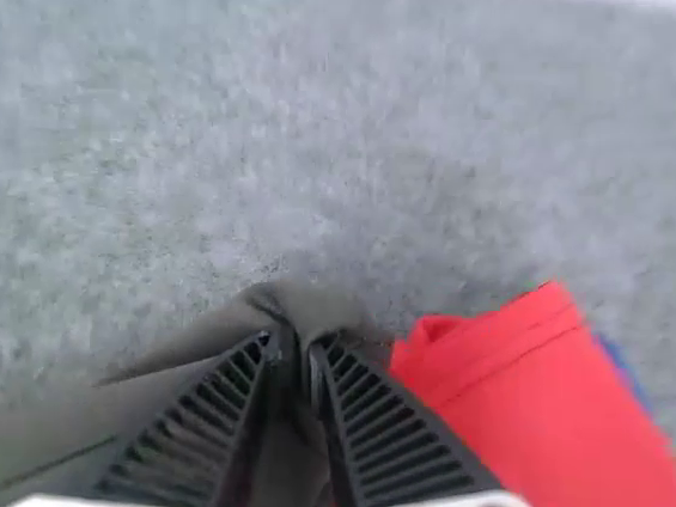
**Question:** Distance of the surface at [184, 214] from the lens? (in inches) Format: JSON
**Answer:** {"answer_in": 8.9}

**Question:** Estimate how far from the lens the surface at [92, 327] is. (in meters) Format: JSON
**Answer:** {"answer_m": 0.200}

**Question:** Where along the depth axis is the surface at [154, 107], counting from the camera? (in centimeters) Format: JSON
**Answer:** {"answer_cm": 24.5}

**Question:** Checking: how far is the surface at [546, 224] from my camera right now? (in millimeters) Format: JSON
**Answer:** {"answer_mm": 265}

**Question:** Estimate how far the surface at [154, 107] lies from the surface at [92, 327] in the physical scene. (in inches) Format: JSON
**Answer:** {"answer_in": 4.1}

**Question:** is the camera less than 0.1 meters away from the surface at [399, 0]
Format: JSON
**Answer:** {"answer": false}

